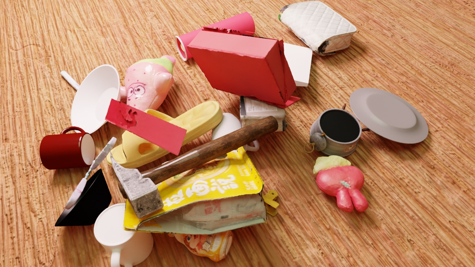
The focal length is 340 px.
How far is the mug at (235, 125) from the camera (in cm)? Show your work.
Opposite edges: (212, 131), (259, 146)
True span across the view ~ 10.7 cm
Span in pixels = sqrt((259 - 212)**2 + (146 - 131)**2) = 49 px
Depth = focal length * true span / span in pixels = 340 * 10.7 / 49 = 74.2 cm
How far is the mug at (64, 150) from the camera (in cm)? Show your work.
Opposite edges: (39, 147), (95, 147)
True span across the view ~ 11.9 cm
Span in pixels = 95 - 39 = 56 px
Depth = focal length * true span / span in pixels = 340 * 11.9 / 56 = 72.2 cm
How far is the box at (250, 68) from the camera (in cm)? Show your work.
Opposite edges: (188, 49), (294, 78)
True span across the view ~ 25.0 cm
Span in pixels = sqrt((294 - 188)**2 + (78 - 49)**2) = 110 px
Depth = focal length * true span / span in pixels = 340 * 25.0 / 110 = 77.3 cm
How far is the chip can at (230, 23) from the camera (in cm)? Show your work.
Opposite edges: (177, 50), (253, 19)
True span across the view ~ 23.0 cm
Span in pixels = sqrt((253 - 177)**2 + (50 - 19)**2) = 82 px
Depth = focal length * true span / span in pixels = 340 * 23.0 / 82 = 95.4 cm
